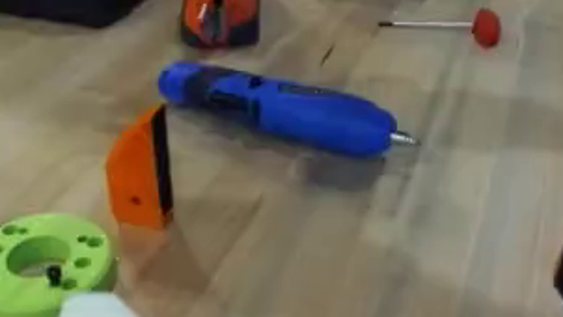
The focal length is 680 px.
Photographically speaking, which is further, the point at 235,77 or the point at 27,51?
the point at 27,51

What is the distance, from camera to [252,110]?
1.788ft

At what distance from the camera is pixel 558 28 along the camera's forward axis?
76.1cm

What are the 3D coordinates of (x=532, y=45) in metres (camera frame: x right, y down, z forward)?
(0.255, -0.113, 0.722)

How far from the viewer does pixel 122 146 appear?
428 mm

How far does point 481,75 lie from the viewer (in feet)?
2.184

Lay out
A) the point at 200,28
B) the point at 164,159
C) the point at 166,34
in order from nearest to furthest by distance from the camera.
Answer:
1. the point at 164,159
2. the point at 200,28
3. the point at 166,34

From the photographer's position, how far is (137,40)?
72.0 cm

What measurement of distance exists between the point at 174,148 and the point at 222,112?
54 mm

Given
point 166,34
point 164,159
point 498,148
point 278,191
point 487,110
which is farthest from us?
point 166,34

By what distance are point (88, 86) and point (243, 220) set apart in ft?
0.814

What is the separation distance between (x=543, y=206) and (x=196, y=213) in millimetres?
245

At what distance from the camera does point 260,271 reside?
1.386 ft

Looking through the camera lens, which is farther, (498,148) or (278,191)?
(498,148)

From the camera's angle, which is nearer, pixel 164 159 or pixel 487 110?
pixel 164 159

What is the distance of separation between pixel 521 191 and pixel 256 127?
21.2 cm

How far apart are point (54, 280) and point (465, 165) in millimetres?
319

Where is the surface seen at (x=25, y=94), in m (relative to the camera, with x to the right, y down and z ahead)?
(-0.234, -0.059, 0.615)

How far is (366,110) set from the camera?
51.5 centimetres

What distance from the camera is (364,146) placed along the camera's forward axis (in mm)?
513

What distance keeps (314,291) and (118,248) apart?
132 mm

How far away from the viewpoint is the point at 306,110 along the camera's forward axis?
52.4cm

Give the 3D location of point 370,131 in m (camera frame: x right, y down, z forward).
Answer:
(0.065, -0.019, 0.509)
